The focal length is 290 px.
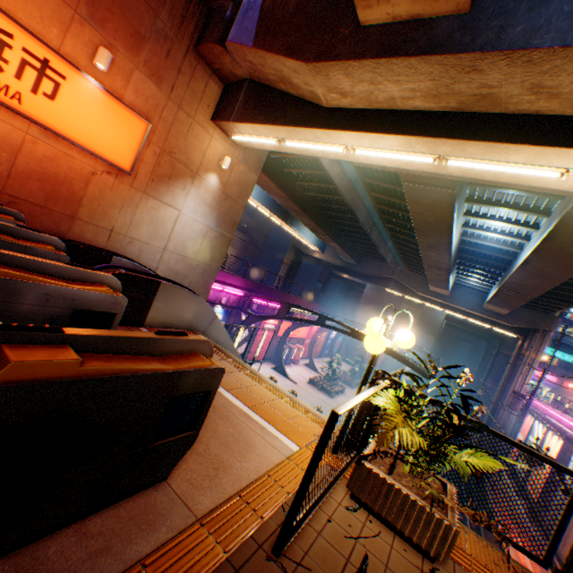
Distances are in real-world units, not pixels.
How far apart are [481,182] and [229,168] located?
28.8 ft

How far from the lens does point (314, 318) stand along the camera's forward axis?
113 ft

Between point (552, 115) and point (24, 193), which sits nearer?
point (552, 115)

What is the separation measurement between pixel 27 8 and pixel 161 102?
3.17 metres

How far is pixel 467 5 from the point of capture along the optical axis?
5.00 metres

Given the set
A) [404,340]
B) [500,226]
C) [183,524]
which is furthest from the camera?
[500,226]

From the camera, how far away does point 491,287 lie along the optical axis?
27328mm

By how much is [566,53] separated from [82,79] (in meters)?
9.67

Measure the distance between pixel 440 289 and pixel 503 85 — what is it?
29.3 meters

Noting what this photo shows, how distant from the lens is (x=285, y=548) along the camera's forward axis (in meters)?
2.22

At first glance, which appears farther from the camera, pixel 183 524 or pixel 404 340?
pixel 404 340

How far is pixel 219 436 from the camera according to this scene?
11.1ft

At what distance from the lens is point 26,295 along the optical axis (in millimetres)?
2684

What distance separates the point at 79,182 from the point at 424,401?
9.47m

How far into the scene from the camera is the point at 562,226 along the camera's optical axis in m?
10.3

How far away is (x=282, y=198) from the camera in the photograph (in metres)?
21.8

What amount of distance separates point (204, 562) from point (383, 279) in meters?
38.3

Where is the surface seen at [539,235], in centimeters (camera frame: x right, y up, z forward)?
(1117, 227, 1265)

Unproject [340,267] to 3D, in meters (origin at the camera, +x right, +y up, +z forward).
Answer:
(7.75, 2.75, 40.97)

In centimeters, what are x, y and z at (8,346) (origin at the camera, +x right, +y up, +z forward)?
(-136, -30, 140)

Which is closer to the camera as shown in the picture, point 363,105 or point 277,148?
point 363,105

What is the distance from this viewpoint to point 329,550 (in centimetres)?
247

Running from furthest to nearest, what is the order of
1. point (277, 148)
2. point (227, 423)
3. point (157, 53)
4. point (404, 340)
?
point (277, 148) → point (157, 53) → point (404, 340) → point (227, 423)
